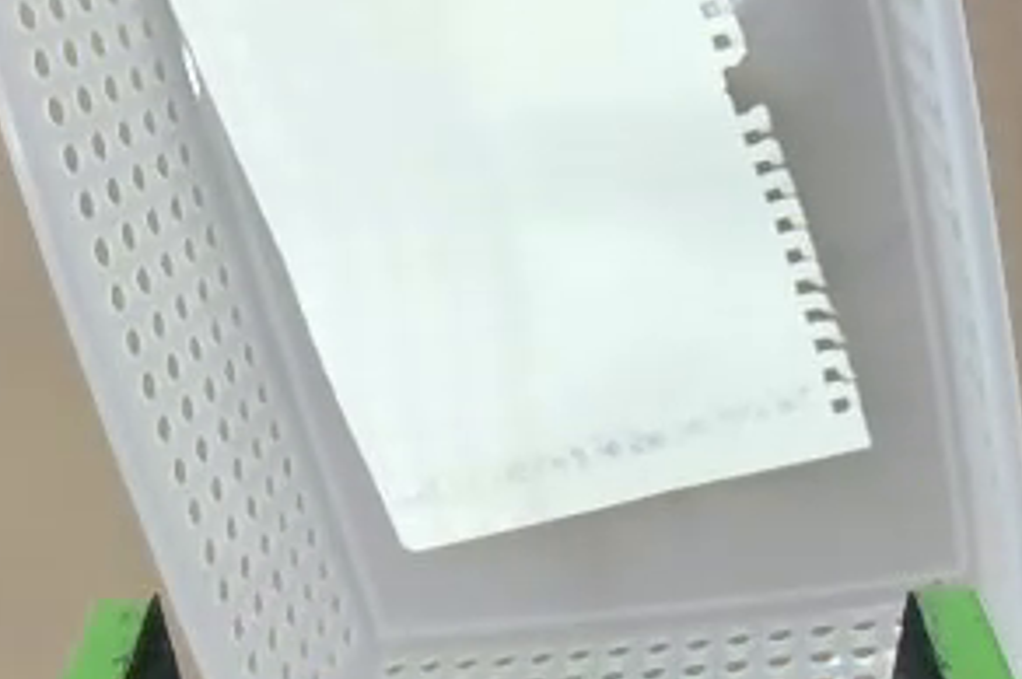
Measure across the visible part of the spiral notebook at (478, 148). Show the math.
Real span ≈ 14.1 cm
Opposite edges: (268, 224), (748, 51)
Span in pixels = √((748 - 268)² + (224 - 51)²) = 510 px
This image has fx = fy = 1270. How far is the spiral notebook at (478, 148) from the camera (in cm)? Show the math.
Depth = focal length · real span / span in pixels = 1270 · 14.1 / 510 = 35.1 cm
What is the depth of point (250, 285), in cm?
35.9
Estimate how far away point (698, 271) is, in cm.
33.3
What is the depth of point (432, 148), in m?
0.336
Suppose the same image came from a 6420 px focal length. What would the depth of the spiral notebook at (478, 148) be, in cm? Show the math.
Depth = focal length · real span / span in pixels = 6420 · 14.1 / 510 = 177.5 cm
